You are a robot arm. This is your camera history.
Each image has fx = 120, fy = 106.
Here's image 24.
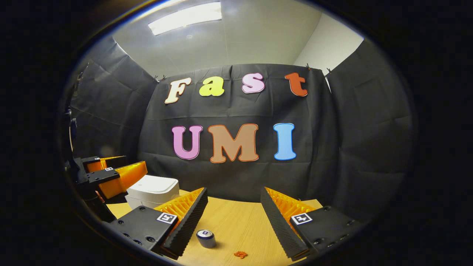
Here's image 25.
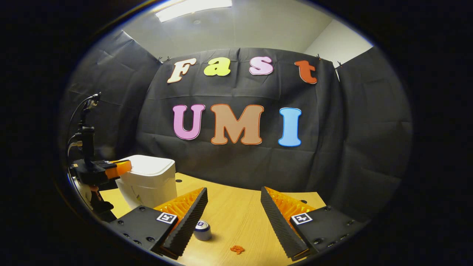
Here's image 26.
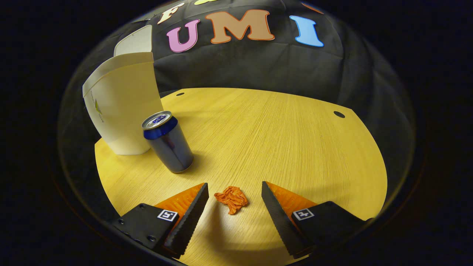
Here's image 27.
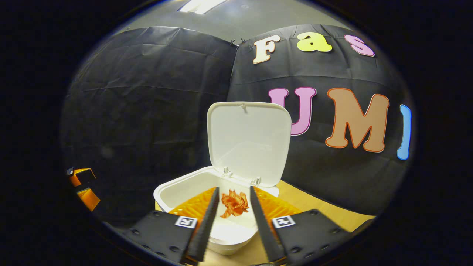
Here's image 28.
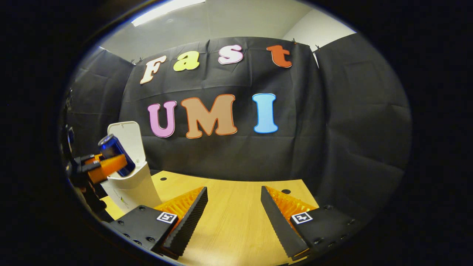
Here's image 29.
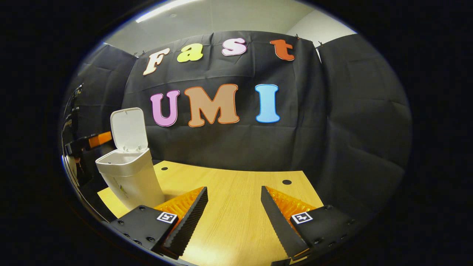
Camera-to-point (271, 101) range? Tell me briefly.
Approximately 71.9 cm.
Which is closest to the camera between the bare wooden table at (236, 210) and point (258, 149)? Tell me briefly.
The bare wooden table at (236, 210) is closest.
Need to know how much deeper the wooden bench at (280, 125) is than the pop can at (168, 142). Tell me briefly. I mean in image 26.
Around 13.9 cm deeper.
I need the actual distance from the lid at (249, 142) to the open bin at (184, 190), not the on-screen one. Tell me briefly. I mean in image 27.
My estimate is 19.8 cm.
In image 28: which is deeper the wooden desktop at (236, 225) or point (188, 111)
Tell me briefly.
Looks like point (188, 111).
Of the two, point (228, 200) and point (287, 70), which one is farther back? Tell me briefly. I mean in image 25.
Point (287, 70) is the farther one.
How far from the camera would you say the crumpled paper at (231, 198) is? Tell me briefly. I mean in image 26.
The crumpled paper at (231, 198) sits about 15.4 cm away.
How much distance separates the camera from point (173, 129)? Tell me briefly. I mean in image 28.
78.2 cm, roughly.
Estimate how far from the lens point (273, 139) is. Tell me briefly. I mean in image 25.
It's about 75.0 cm away.
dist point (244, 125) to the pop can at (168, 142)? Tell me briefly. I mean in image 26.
Approximately 19.8 cm.
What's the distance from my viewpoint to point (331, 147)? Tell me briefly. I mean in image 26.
Estimated at 21.9 cm.
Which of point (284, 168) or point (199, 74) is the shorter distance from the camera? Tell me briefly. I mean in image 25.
Point (284, 168) is closest.
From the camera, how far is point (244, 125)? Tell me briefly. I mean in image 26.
Approximately 30.3 cm.
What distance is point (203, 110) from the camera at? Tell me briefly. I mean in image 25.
Depth: 82.1 cm.
